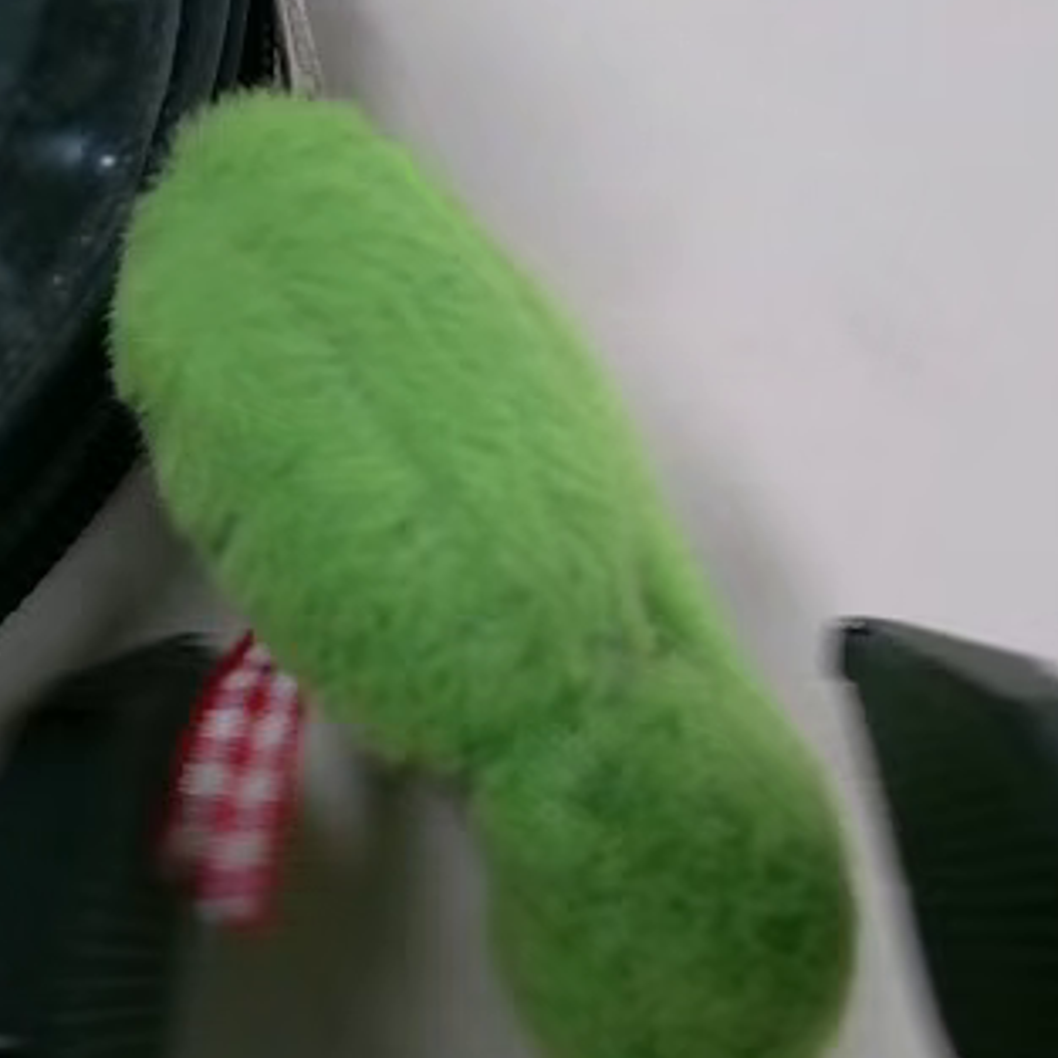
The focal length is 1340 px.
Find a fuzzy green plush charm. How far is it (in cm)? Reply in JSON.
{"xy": [458, 613], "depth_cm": 8.5}
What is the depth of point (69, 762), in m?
0.081
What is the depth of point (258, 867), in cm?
9.1
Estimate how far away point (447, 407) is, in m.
0.089
